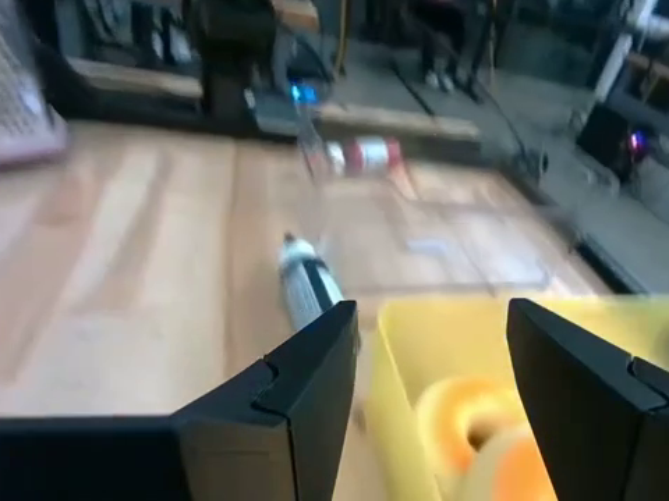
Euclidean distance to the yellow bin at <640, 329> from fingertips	283 mm
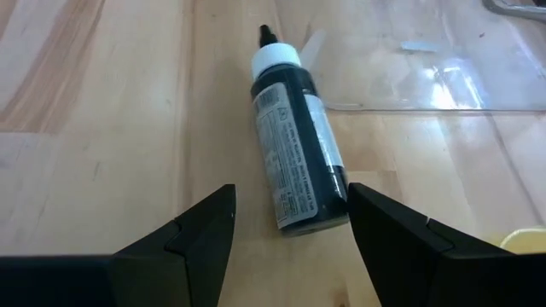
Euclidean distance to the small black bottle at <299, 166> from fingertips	13 mm
